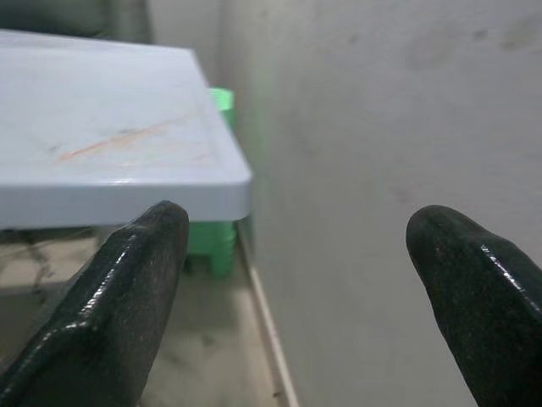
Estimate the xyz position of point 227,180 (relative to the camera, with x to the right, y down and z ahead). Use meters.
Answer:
(-0.039, -0.018, 0.306)

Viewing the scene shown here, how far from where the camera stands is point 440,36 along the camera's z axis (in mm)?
386

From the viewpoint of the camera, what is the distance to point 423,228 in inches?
3.70

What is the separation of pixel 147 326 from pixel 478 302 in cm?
7.0

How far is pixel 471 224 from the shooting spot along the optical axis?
0.274 feet

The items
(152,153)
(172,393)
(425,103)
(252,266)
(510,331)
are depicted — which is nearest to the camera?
(510,331)

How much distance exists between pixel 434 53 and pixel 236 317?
2.903ft

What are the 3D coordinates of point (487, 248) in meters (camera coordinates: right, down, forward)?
(0.046, 0.010, 0.072)

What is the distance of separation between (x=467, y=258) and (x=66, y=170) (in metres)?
0.299

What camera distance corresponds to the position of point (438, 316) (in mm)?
86

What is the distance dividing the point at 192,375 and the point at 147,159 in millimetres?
743

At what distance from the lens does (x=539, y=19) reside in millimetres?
294

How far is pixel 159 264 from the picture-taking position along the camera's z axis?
77 mm

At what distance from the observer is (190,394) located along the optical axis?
83.7 centimetres

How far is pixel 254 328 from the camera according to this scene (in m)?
1.019

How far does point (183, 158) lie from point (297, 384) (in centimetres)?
68.2

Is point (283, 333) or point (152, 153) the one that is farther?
point (283, 333)

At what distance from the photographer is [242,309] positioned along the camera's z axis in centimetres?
106.9

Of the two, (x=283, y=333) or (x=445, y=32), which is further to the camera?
(x=283, y=333)

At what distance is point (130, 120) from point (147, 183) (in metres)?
0.159

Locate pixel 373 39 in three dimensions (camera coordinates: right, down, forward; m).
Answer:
(0.148, -0.233, 0.490)

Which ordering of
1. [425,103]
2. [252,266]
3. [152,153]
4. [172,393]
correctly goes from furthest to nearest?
[252,266] > [172,393] > [425,103] > [152,153]

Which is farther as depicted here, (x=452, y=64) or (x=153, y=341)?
(x=452, y=64)
